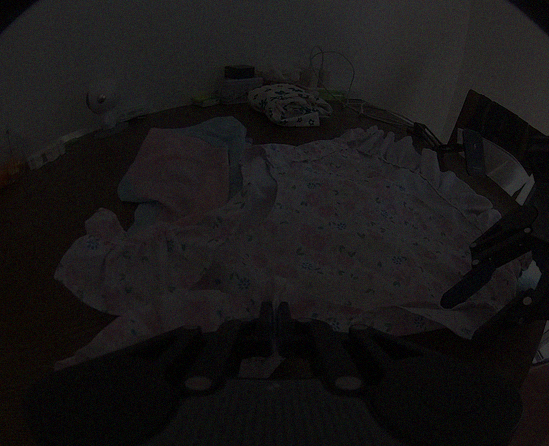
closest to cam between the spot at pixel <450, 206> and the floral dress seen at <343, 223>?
The floral dress seen at <343, 223>.
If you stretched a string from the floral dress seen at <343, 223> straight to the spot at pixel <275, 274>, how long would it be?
3.7 in.
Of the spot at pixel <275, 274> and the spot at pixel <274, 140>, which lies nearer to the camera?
The spot at pixel <275, 274>.
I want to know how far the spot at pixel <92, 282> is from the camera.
5.6 in.
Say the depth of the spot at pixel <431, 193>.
11.7 in.
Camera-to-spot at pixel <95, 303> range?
5.6 in.
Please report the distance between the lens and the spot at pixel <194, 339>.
3.3 in.
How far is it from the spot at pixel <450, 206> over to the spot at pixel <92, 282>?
15.7 in.
